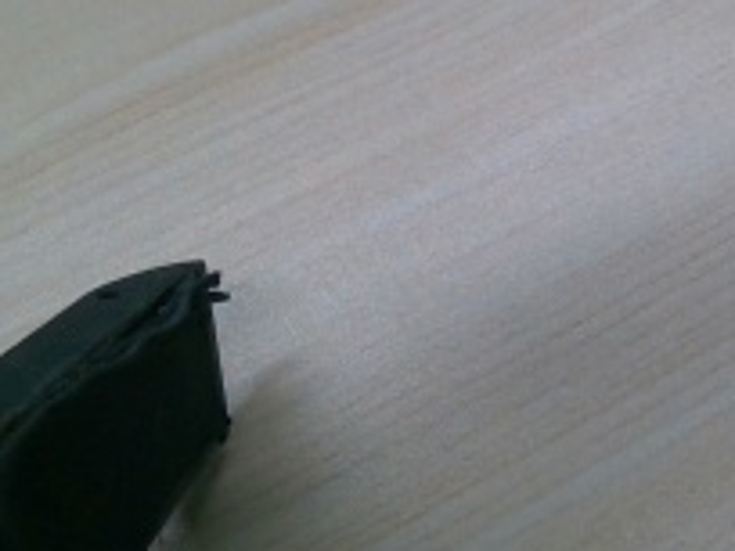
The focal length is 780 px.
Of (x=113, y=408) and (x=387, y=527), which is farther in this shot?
(x=387, y=527)

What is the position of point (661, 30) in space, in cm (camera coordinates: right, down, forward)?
(4.7, -4.0, 11.9)

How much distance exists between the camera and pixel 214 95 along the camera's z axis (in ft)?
0.425

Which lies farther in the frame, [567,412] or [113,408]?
[567,412]

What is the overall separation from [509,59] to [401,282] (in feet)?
0.136

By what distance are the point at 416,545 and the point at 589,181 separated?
5.5 cm

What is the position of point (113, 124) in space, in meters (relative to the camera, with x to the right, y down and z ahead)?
(-0.038, -0.024, 0.131)

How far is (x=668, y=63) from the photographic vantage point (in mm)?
117

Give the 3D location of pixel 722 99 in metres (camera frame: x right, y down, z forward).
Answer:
(0.054, -0.027, 0.112)

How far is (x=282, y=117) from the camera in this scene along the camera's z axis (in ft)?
0.412

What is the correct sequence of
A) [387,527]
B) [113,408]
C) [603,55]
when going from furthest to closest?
[603,55]
[387,527]
[113,408]

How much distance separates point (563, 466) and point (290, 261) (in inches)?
1.88

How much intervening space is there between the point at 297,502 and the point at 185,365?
1.07 inches

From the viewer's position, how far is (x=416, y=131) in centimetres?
12.0

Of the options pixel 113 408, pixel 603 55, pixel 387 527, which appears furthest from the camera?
pixel 603 55

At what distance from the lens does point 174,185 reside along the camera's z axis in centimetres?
12.4

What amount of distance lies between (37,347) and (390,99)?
6.7 cm

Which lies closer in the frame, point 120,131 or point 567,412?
point 567,412

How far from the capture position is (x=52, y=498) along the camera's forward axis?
6.8 centimetres

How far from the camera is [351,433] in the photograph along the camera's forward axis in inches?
4.08

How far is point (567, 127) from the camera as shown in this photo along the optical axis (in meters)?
0.115

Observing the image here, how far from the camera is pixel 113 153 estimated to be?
12.9 cm
